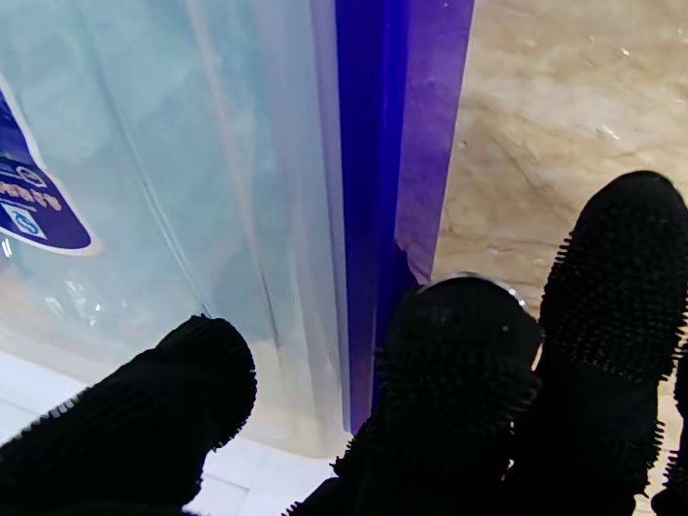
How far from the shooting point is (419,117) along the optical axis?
146 mm

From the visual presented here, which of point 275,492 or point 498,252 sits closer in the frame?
point 498,252

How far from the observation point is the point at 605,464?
84mm

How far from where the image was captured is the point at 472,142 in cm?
14.5

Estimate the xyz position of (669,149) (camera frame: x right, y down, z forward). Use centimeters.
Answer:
(7.9, -2.6, 12.3)

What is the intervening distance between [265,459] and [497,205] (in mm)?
283

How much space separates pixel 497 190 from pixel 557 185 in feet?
0.056

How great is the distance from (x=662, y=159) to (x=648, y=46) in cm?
2.9

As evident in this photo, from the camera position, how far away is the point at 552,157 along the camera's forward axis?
13.8 cm

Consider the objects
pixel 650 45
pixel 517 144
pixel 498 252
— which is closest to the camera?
pixel 650 45

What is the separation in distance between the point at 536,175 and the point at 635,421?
0.256ft

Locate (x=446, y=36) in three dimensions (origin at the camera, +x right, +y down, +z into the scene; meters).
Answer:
(0.025, -0.052, 0.128)

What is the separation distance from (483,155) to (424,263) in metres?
0.052

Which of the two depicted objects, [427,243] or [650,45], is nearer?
[650,45]

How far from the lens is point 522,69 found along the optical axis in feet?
0.412

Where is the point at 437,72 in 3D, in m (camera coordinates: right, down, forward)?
(0.024, -0.046, 0.135)

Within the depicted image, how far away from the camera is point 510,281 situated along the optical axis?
17.7cm

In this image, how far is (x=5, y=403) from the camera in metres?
0.394

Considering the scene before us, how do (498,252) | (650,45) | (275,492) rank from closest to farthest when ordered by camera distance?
(650,45) → (498,252) → (275,492)

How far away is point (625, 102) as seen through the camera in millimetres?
120

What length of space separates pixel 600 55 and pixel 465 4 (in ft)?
0.105

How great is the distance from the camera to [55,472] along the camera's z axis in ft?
0.225
